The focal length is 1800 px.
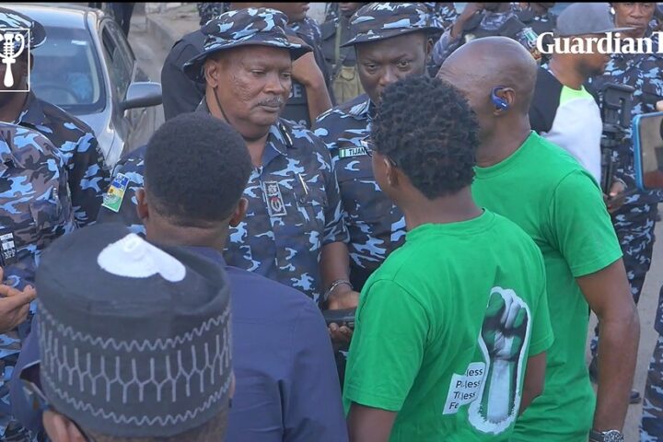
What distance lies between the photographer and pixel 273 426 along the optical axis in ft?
11.4

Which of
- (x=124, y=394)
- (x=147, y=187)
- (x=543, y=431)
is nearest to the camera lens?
(x=124, y=394)

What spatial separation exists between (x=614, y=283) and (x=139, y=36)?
27.5 meters

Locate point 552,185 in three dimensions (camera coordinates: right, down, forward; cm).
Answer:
(60, -10, 488)

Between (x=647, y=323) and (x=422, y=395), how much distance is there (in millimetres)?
7772

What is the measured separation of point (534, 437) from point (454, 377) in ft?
3.74

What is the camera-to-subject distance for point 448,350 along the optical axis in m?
3.96

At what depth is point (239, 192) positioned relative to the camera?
143 inches

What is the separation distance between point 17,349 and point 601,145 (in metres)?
4.98

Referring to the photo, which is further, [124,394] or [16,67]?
[16,67]

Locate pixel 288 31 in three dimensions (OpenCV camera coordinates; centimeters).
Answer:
(-20, -88, 843)

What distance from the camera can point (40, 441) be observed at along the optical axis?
17.2 ft

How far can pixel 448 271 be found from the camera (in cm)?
388

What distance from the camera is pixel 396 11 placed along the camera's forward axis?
22.6ft

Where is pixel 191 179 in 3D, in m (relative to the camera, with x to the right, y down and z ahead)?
(-0.27, -0.08, 3.48)

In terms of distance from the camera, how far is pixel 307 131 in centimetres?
600

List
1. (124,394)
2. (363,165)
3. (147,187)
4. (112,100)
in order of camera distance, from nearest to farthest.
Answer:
(124,394) < (147,187) < (363,165) < (112,100)

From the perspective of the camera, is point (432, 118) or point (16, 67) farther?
point (16, 67)

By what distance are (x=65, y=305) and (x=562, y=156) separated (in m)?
2.79

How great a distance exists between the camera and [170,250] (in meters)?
2.87

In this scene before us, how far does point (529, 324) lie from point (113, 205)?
4.79 feet

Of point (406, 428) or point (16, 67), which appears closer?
point (406, 428)

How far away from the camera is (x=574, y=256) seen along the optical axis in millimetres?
4844
